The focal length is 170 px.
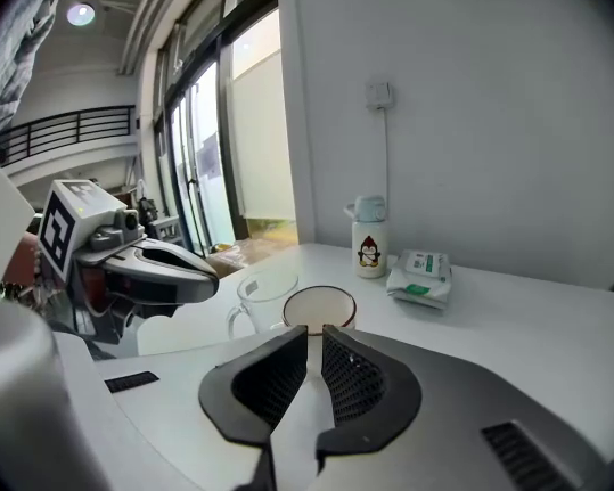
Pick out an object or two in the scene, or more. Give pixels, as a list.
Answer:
- glass cup (255, 294)
- white cup (320, 303)

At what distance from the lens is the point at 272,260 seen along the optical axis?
1.877 ft

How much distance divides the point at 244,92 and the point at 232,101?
17.2 cm

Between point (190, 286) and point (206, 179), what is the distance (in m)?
2.046

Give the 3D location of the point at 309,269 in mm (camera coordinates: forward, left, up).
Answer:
(473, -6, -66)

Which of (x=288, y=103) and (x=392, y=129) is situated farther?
(x=288, y=103)

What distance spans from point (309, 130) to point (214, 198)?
5.038ft

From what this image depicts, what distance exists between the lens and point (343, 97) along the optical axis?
1.551 feet

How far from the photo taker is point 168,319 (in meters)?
0.301

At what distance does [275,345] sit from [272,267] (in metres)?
0.443

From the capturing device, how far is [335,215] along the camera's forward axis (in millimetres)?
648

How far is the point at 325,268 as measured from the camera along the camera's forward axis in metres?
0.468

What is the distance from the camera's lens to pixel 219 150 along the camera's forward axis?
140.3cm

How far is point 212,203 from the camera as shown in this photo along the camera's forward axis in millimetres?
1799

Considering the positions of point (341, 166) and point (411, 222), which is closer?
point (411, 222)

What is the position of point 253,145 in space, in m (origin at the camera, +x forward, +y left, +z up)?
(1.212, 0.425, 0.786)

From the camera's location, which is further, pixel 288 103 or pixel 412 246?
pixel 288 103

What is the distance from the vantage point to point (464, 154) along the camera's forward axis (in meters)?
0.341
